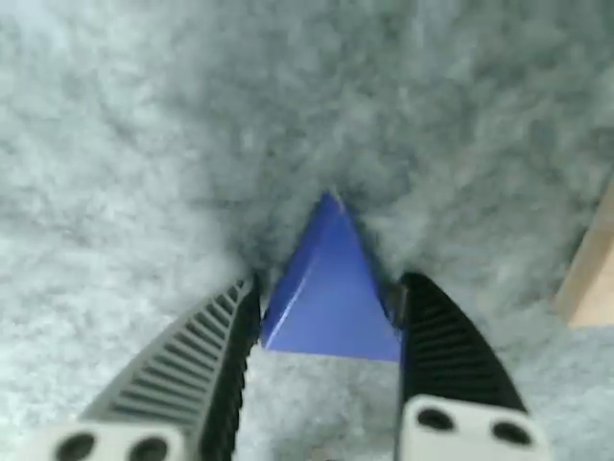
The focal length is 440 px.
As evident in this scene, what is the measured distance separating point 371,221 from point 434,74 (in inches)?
1.48

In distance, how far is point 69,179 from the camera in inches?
3.72

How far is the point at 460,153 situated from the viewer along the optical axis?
3.59 inches

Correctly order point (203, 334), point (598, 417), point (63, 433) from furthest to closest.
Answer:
point (598, 417), point (203, 334), point (63, 433)

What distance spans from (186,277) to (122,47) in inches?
2.46

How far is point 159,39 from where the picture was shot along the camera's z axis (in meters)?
0.074

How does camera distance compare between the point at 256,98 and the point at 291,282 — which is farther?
the point at 291,282

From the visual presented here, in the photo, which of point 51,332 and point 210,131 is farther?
point 51,332

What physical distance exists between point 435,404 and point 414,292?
4.0cm

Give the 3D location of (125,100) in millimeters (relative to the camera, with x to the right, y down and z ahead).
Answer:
(-32, -23, 82)

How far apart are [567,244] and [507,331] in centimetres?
4.0

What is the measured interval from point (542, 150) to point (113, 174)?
0.296 ft

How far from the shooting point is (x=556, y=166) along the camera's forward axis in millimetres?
93

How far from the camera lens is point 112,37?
0.240ft

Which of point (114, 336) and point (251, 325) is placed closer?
point (251, 325)

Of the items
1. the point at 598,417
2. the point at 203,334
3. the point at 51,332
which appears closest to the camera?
the point at 203,334

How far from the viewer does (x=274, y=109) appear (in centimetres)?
8.4

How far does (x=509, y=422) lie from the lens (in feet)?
0.239

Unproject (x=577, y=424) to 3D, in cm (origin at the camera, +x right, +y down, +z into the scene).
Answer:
(12.1, 8.6, 18.8)

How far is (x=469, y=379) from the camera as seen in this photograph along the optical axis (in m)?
0.085

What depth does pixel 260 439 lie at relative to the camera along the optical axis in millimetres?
195

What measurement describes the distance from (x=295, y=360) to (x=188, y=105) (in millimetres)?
96

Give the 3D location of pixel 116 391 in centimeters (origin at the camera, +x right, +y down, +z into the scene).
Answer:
(-3.4, 3.1, 8.2)
